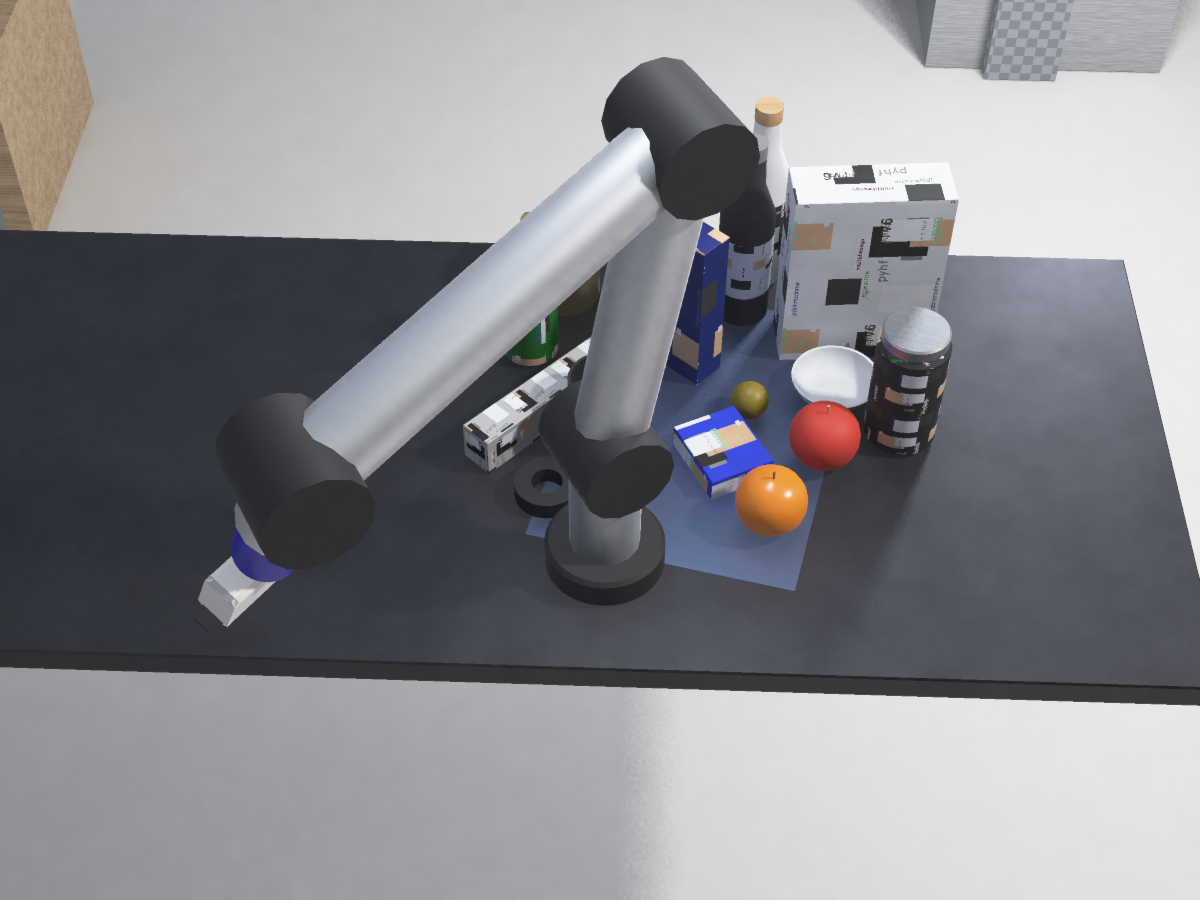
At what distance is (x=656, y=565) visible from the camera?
1.73 m

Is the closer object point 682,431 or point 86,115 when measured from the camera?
point 682,431

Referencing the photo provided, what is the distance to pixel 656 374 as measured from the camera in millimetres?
1565

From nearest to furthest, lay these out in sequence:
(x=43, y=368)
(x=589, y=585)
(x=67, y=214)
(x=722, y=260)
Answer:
(x=589, y=585)
(x=722, y=260)
(x=43, y=368)
(x=67, y=214)

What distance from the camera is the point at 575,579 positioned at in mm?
1717

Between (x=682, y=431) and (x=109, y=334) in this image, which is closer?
(x=682, y=431)

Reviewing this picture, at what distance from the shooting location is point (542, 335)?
1921 millimetres

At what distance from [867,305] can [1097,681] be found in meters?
0.47

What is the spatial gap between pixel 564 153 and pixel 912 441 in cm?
180.3

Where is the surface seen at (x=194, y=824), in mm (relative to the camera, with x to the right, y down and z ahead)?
(-564, 521, 2508)

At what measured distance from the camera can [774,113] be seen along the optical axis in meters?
1.88

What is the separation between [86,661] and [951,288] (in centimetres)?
102.1

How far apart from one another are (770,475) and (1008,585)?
255 mm

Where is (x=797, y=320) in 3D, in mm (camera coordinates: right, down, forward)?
(210, -138, 1922)

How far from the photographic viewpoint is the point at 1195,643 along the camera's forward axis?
171.0 cm

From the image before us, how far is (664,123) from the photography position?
138.4 centimetres

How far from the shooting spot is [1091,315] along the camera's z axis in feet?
6.61
